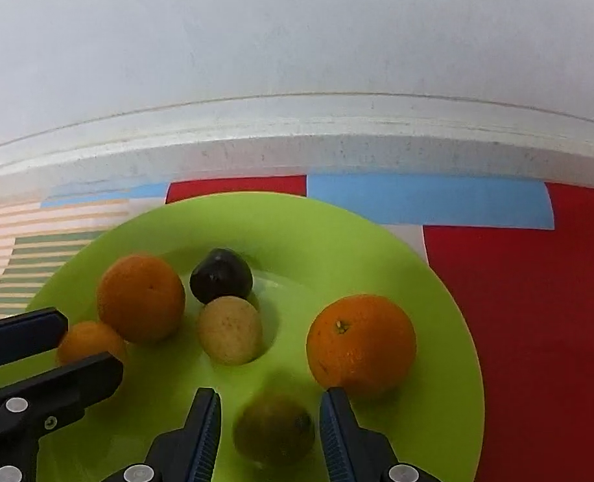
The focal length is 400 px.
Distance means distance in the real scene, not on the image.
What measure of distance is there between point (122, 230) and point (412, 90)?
0.185 meters

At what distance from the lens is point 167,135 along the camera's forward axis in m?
0.238

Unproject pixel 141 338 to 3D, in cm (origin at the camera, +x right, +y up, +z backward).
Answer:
(-6.9, -4.2, -16.4)

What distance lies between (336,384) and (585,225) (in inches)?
7.78

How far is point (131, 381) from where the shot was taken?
0.528 feet

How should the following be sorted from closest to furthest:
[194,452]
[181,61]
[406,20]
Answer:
[194,452] → [406,20] → [181,61]

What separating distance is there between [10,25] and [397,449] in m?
0.311

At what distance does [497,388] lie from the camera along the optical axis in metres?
0.152

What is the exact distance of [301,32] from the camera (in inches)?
7.75

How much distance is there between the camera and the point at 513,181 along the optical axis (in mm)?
227

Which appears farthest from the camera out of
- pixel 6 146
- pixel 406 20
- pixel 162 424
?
pixel 6 146

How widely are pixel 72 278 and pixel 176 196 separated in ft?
0.265

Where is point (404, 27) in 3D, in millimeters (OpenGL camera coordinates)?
(59, 117, -190)

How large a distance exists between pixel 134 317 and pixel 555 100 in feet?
0.889

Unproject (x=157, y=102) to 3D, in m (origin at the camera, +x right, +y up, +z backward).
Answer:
(-0.085, 0.089, -0.229)

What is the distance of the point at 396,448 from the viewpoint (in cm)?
12.8

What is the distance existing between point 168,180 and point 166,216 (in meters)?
0.040

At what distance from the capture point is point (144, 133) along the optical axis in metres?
0.239

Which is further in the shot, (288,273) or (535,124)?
(535,124)

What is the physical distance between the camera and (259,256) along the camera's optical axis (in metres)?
0.200

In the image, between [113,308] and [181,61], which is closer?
[113,308]

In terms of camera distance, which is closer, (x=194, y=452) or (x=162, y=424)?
(x=194, y=452)

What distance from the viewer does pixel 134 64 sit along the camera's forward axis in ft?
0.687
